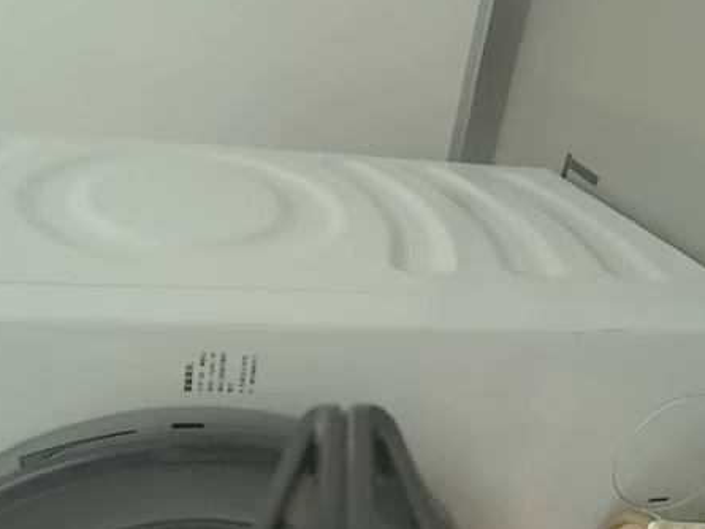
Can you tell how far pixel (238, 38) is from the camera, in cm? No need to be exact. 92 cm or so.
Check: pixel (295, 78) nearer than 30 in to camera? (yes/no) No
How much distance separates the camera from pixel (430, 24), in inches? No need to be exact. 38 in or so.
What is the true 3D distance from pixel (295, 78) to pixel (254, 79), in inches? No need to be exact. roughly 2 in
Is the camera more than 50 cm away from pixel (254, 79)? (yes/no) Yes
